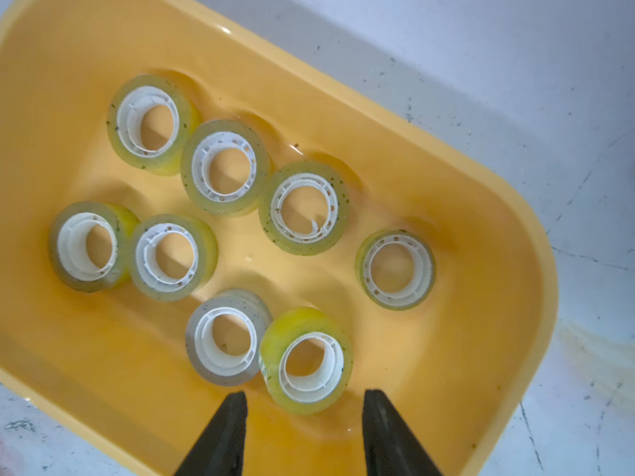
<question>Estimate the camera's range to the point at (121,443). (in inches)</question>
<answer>4.6 inches</answer>
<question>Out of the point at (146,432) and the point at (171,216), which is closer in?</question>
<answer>the point at (146,432)</answer>
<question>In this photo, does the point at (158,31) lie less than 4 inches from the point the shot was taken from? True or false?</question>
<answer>false</answer>
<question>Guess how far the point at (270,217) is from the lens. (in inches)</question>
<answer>6.3 inches</answer>
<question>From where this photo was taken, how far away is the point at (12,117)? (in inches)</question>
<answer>5.1 inches</answer>
